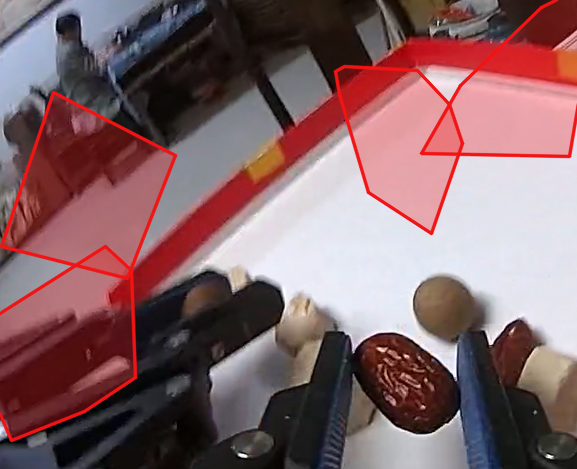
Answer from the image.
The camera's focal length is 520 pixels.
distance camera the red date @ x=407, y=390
Around 107 millimeters
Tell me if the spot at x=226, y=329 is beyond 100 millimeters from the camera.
Yes
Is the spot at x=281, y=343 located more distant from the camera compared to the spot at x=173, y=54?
No
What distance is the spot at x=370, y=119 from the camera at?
Around 333 millimeters
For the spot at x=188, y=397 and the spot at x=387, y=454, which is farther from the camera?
The spot at x=387, y=454
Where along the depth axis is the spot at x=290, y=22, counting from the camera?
Around 1080 millimeters
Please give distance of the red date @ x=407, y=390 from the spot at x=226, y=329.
Around 73 millimeters
